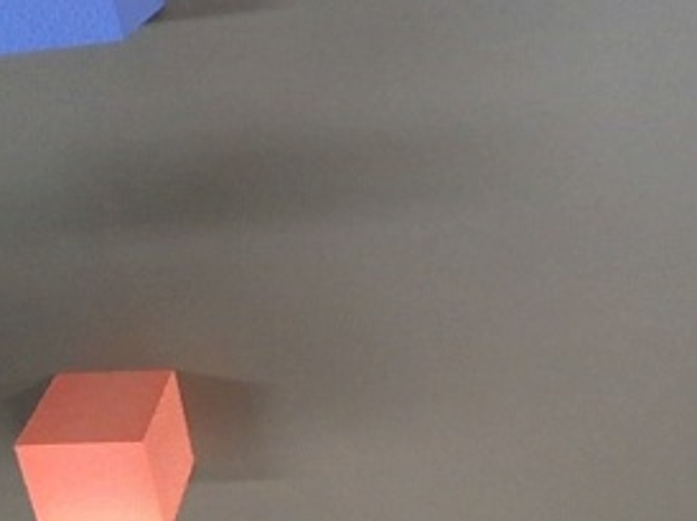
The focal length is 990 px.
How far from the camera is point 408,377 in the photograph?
486mm

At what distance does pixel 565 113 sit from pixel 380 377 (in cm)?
16.0

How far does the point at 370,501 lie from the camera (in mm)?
525

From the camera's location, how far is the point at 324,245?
1.498 feet

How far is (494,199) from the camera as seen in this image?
43.8 centimetres

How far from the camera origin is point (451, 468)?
0.510m

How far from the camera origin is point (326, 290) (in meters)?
0.468

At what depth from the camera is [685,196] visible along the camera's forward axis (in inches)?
16.83

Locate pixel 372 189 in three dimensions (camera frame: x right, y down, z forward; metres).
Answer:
(0.011, -0.032, 0.441)

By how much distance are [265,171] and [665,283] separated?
189mm

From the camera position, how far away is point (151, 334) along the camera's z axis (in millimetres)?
489

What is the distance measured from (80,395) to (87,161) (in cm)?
11.8

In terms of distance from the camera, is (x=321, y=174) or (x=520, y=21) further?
(x=321, y=174)

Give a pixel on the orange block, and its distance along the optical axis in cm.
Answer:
(105, 458), 45.4 cm

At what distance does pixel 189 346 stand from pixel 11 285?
91 mm

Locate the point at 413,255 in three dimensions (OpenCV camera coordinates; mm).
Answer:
(30, -3, 454)

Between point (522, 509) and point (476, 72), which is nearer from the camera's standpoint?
point (476, 72)
